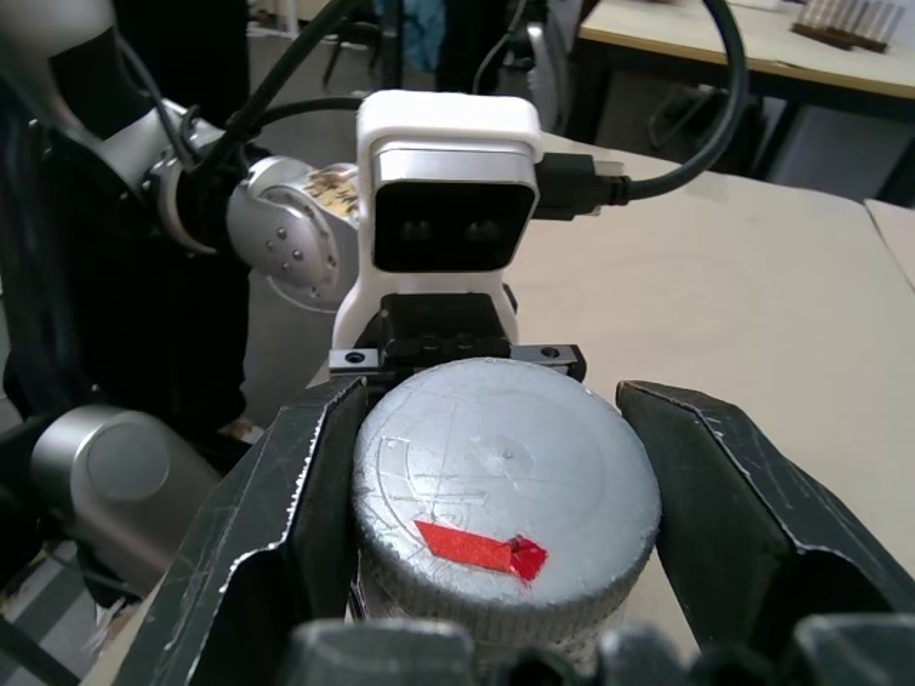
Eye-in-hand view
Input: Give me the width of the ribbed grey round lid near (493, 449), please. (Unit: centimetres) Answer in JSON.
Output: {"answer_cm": 4.3}
